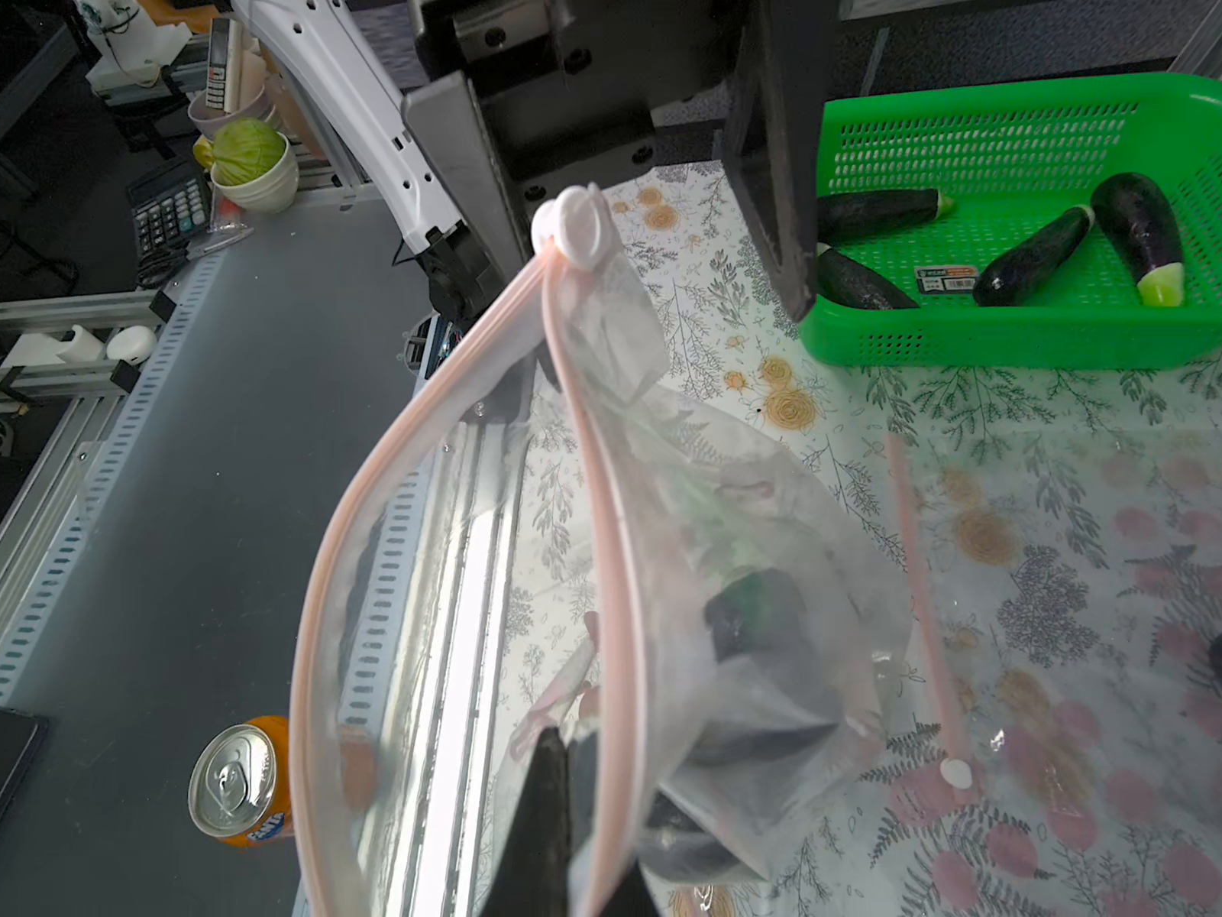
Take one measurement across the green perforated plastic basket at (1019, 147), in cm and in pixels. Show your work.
Physical span ≈ 25.3 cm
Edges: (1043, 82), (1043, 367)
Span in the image = 367 − 82 = 285 px
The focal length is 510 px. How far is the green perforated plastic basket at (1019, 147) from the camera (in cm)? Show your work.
Depth = focal length × physical span / span in the image = 510 × 25.3 / 285 = 45.3 cm
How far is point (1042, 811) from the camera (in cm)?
32.1
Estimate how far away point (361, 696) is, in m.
0.421
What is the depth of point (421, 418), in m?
0.120
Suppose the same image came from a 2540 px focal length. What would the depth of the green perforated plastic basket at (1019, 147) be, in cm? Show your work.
Depth = focal length × physical span / span in the image = 2540 × 25.3 / 285 = 225.5 cm
